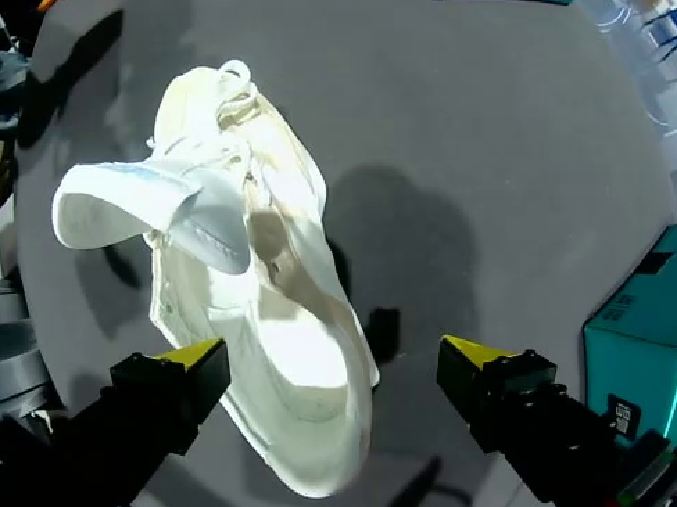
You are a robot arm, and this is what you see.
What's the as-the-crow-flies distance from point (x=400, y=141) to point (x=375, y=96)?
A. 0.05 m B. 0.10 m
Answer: A
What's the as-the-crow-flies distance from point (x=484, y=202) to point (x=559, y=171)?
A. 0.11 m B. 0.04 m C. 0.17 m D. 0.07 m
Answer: A
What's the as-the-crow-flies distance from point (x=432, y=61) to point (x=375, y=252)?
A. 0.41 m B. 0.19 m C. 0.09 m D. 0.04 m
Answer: B
